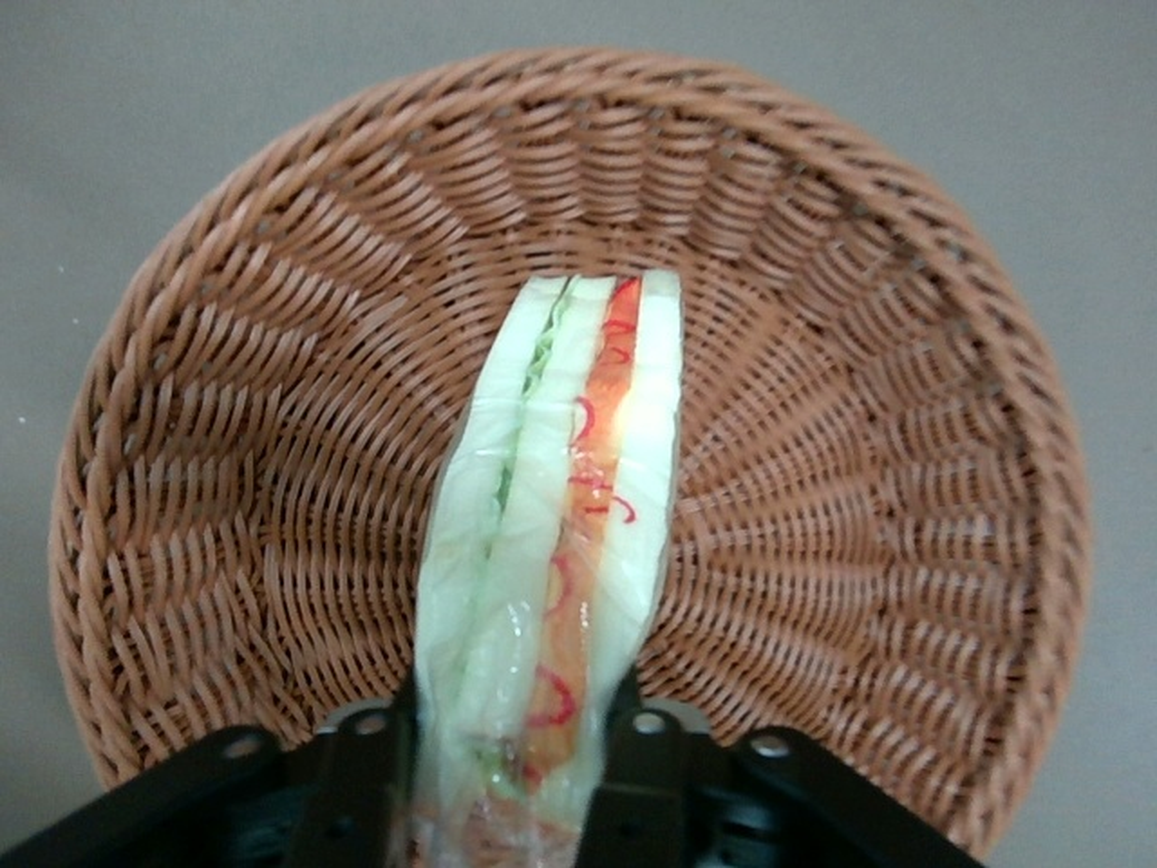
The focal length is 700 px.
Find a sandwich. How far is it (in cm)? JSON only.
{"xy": [559, 527], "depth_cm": 14.0}
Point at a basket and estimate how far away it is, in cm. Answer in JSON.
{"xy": [866, 509], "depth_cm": 24.1}
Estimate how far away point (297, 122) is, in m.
0.24
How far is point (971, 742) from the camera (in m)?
0.21
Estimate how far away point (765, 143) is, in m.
0.19
